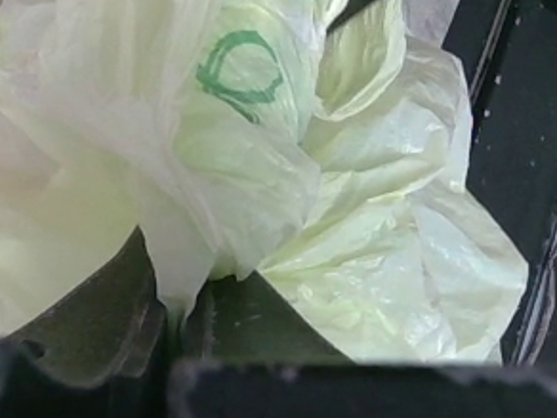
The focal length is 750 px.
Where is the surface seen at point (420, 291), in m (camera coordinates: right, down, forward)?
(0.030, 0.017, 0.164)

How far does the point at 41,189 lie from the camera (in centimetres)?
15.4

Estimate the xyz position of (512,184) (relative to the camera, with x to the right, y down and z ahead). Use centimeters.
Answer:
(12.0, -1.4, 39.4)

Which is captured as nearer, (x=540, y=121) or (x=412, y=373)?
(x=412, y=373)

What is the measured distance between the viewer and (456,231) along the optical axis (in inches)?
7.54

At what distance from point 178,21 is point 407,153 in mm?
76

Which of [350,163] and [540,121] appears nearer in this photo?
[350,163]

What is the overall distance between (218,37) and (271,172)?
0.88 inches

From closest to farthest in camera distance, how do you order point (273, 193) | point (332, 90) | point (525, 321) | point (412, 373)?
point (412, 373)
point (273, 193)
point (332, 90)
point (525, 321)

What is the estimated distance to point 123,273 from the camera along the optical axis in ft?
0.34

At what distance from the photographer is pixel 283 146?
0.364 ft

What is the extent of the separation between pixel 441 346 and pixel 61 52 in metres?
0.10

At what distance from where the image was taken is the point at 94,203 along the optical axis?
0.475ft

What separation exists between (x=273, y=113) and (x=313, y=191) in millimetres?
13

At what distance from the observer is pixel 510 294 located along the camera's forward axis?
0.677ft

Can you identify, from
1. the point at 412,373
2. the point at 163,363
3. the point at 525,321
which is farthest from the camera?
the point at 525,321

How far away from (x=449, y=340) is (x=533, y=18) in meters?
0.29

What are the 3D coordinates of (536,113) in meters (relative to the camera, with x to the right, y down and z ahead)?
(0.137, -0.051, 0.404)

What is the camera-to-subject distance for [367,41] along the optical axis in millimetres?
159

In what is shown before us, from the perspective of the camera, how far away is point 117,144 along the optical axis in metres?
0.10

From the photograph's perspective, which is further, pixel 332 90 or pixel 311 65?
pixel 332 90

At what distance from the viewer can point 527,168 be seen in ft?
1.31
